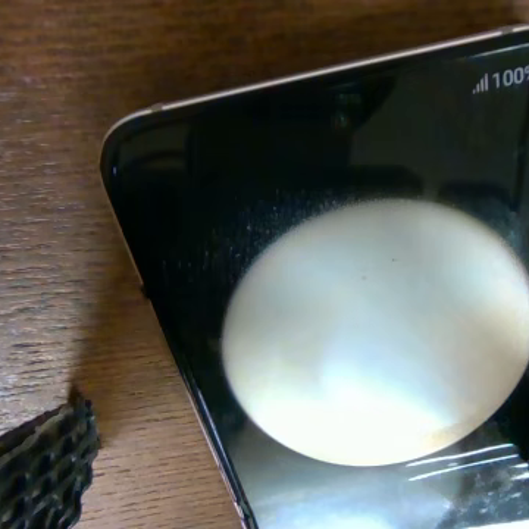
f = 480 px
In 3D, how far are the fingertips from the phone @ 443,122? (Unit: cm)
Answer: approx 6.3 centimetres
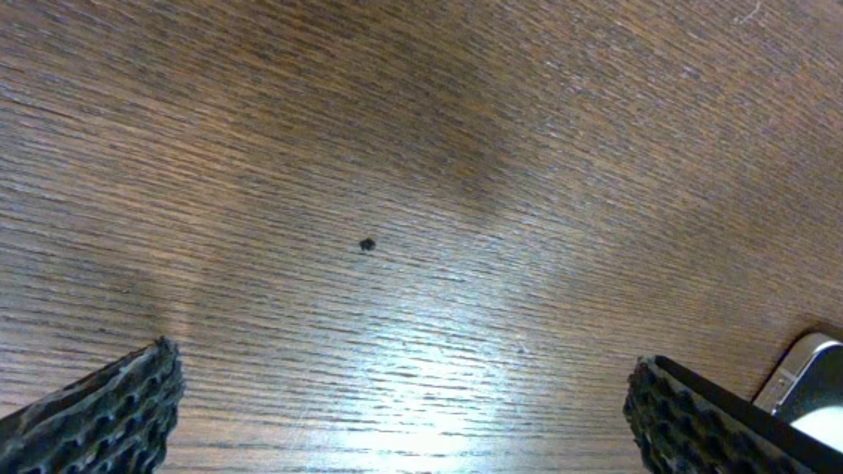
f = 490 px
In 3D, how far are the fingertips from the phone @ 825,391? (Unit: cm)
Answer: approx 16.6 centimetres
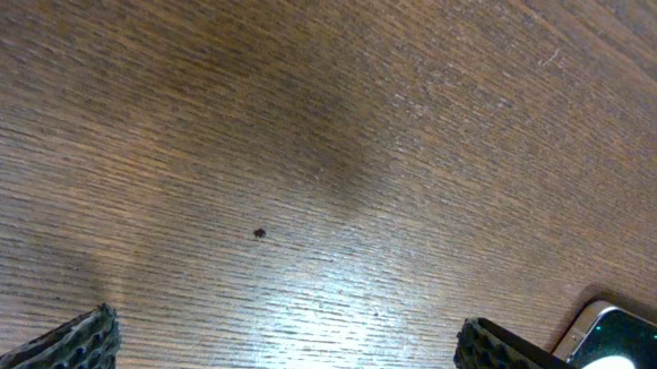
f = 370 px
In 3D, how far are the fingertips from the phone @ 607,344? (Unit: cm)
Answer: approx 16.5 centimetres
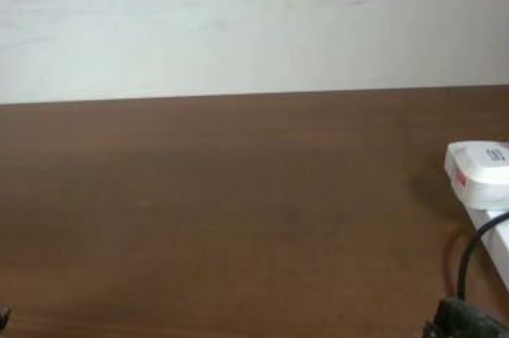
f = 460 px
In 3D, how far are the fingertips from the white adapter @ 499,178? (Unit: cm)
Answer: approx 29.8 centimetres
